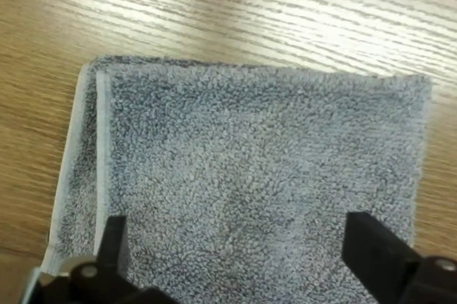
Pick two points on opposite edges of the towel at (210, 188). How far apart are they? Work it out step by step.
Physical size: about 17.8 cm
Endpoints: (96, 181), (414, 201)
Apparent size = sqrt((414 - 96)^2 + (201 - 181)^2) = 319 px
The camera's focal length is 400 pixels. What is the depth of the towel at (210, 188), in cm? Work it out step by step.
Distance = focal length * physical size / apparent size = 400 * 17.8 / 319 = 22.3 cm
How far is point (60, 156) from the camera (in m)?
0.236
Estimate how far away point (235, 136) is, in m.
0.222
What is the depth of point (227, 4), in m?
0.220
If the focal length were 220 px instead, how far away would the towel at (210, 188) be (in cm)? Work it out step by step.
Distance = focal length * physical size / apparent size = 220 * 17.8 / 319 = 12.3 cm
